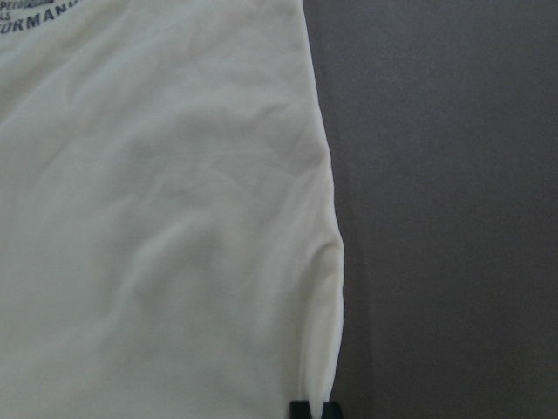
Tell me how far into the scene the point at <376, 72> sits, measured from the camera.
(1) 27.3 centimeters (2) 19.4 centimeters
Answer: 2
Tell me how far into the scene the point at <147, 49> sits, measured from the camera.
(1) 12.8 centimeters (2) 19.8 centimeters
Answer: 2
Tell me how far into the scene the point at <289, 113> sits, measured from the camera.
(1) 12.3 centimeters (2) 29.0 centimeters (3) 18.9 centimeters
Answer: 3
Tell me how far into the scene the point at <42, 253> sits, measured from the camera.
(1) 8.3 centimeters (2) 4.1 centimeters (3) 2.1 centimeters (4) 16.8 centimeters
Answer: 4
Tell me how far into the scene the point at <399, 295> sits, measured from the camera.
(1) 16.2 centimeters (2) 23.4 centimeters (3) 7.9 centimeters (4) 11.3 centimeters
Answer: 1
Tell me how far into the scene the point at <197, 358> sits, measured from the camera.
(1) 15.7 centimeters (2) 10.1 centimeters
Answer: 1
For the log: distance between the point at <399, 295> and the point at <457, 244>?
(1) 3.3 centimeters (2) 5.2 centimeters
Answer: 1
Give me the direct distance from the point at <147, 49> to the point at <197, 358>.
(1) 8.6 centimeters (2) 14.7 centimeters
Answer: 2
